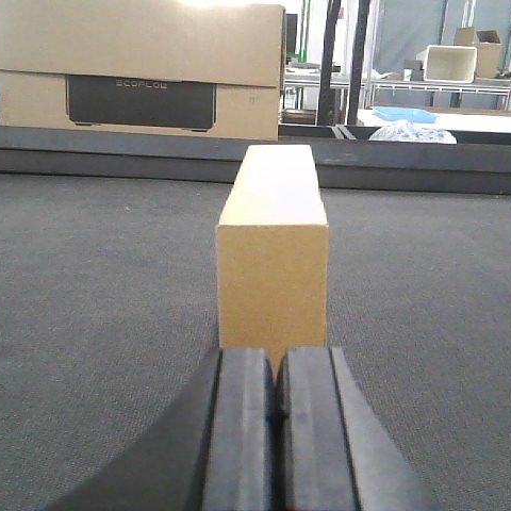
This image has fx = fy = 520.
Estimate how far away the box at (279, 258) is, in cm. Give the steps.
Physical size ~ 5.3 cm
Edges: (216, 258), (327, 258)
Apparent size = 327 - 216 = 111 px
Depth = focal length * physical size / apparent size = 520 * 5.3 / 111 = 24.8 cm
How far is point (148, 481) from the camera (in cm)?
7.6
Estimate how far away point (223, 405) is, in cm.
9.4
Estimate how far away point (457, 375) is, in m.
0.41
